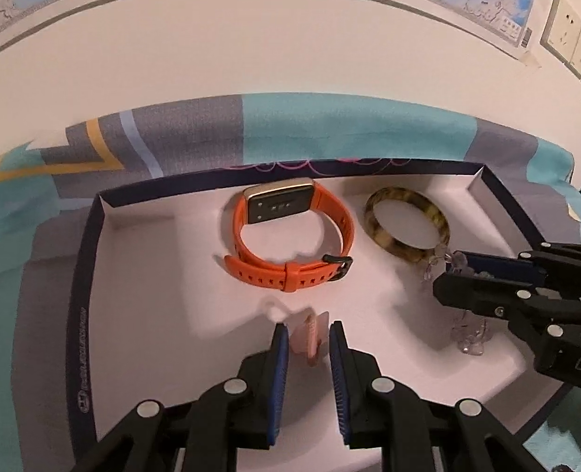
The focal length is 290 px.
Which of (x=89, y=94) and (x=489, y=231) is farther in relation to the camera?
(x=489, y=231)

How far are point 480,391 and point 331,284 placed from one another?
107 mm

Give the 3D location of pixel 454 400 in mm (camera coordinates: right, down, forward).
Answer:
(84, 83, 112)

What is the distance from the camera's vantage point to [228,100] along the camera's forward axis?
198 mm

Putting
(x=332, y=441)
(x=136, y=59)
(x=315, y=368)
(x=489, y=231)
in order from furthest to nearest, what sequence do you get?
(x=489, y=231) → (x=136, y=59) → (x=315, y=368) → (x=332, y=441)

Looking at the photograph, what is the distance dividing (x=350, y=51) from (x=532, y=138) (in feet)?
1.088

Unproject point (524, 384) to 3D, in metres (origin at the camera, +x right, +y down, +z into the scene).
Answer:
(0.145, 0.090, 0.115)

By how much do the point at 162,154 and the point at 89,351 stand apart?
15.5 centimetres

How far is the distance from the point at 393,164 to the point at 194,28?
0.574 feet

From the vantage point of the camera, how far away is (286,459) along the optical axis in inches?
3.65

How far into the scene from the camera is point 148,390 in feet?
0.342

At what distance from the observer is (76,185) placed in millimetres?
189

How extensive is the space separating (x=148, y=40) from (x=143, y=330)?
0.624 ft

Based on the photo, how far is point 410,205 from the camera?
20.1cm

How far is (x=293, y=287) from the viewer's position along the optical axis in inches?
5.61

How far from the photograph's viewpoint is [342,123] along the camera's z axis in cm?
22.6

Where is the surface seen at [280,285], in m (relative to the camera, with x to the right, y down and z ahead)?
(-0.005, 0.025, 0.141)

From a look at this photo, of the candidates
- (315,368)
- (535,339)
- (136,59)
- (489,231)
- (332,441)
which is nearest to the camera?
(535,339)

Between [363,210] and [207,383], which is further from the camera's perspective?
[363,210]

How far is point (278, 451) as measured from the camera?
0.311 ft

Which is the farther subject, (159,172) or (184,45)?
(159,172)

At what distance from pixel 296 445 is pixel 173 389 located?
59mm

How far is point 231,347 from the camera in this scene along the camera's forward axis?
12.3cm
